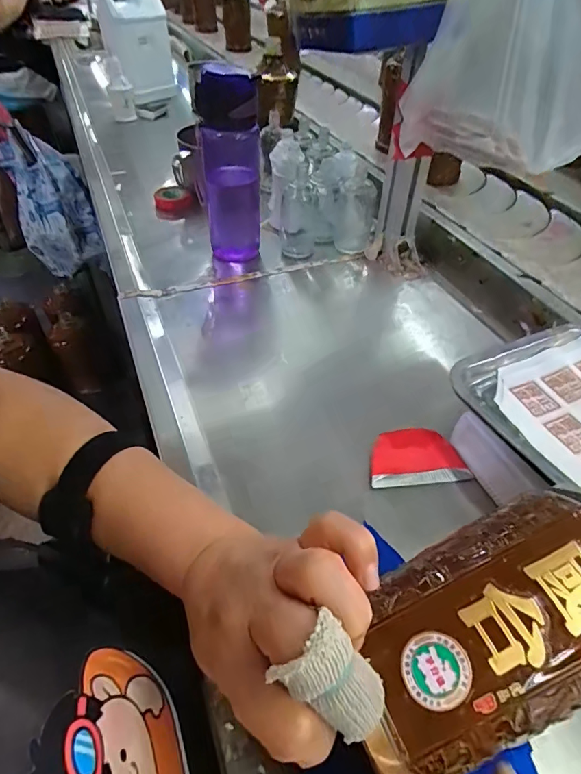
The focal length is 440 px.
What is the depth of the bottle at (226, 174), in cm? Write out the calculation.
Edge pixels: (224, 64), (233, 263)
True size: about 26.6 cm
Size in pixels = sqrt((233 - 224)^2 + (263 - 64)^2) = 199 px
Depth = focal length * true size / size in pixels = 440 * 26.6 / 199 = 58.8 cm
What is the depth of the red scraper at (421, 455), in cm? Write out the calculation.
Edge pixels: (370, 484), (473, 474)
True size: about 9.5 cm
Size in pixels = sqrt((473 - 370)^2 + (484 - 474)^2) = 103 px
Depth = focal length * true size / size in pixels = 440 * 9.5 / 103 = 40.6 cm
